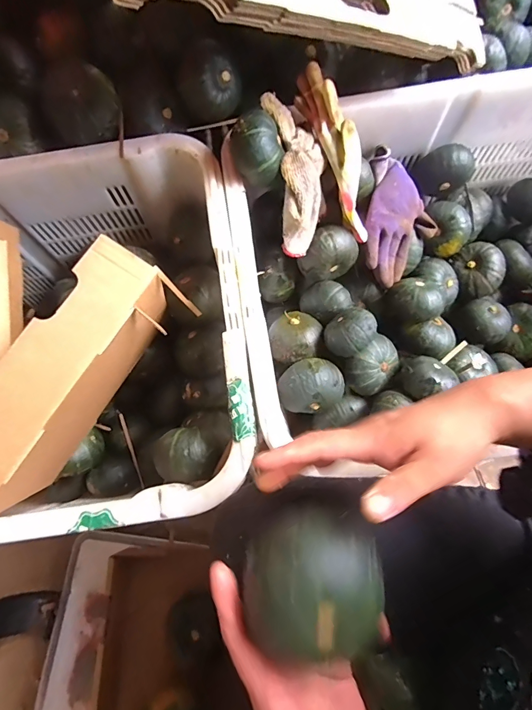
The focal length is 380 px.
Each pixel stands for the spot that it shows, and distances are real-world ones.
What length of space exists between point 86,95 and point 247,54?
0.21 meters

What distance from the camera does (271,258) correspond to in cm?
63.6

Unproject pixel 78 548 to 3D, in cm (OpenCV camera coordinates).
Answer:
(-29.9, 30.9, 61.1)

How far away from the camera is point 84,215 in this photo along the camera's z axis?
592 mm

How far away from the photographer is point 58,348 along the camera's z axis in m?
0.37

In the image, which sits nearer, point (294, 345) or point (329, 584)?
point (329, 584)

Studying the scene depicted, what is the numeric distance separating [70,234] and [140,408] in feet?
1.00

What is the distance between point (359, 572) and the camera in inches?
8.85

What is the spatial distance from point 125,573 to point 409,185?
0.69 metres

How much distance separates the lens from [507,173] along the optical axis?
657 millimetres

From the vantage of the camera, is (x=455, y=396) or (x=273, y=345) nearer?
(x=455, y=396)

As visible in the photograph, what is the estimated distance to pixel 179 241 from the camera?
55.4cm

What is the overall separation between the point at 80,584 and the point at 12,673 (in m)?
0.22

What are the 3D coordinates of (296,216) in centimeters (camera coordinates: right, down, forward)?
(3.8, -17.2, 47.6)

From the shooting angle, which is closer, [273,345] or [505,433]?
[505,433]

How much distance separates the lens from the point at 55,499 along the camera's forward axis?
23.54 inches

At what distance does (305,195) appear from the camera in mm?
467

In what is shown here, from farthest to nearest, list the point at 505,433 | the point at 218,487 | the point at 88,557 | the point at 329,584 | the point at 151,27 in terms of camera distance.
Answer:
the point at 88,557 → the point at 151,27 → the point at 218,487 → the point at 505,433 → the point at 329,584

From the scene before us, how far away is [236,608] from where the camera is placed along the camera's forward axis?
9.28 inches

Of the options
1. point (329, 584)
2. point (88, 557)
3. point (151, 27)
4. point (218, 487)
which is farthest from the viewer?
point (88, 557)

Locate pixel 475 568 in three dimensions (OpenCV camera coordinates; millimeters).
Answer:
(189, 193, 345)

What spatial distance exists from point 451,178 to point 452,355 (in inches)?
10.50

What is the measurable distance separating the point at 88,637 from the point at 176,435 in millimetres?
390
